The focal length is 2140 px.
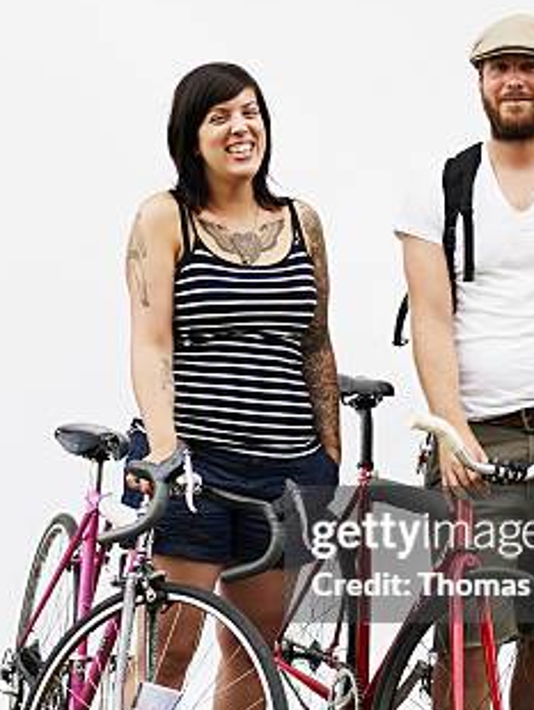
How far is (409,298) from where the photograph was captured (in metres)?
5.00

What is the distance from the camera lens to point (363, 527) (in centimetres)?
524

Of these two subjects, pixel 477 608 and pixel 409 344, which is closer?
pixel 477 608

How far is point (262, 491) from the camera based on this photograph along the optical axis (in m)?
4.93

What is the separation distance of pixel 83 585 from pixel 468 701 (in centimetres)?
99

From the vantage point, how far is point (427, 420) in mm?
4686

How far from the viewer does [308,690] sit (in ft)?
17.7

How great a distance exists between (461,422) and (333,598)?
0.76 metres

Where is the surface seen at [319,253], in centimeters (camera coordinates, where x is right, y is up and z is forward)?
(13, 24, 508)

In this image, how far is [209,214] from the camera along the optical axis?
4963mm

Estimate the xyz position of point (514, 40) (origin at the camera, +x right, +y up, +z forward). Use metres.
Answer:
(0.56, 0.72, 4.84)

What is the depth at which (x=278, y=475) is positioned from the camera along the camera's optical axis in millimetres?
4948

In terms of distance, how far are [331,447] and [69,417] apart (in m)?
1.06

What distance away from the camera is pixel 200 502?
4861 millimetres

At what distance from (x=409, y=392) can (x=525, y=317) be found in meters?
1.04

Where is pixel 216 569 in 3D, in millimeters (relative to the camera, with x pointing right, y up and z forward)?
(-116, -495, 4948)

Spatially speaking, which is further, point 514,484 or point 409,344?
point 409,344

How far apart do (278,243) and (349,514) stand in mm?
692

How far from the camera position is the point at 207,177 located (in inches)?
196

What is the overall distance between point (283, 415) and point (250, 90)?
760 millimetres
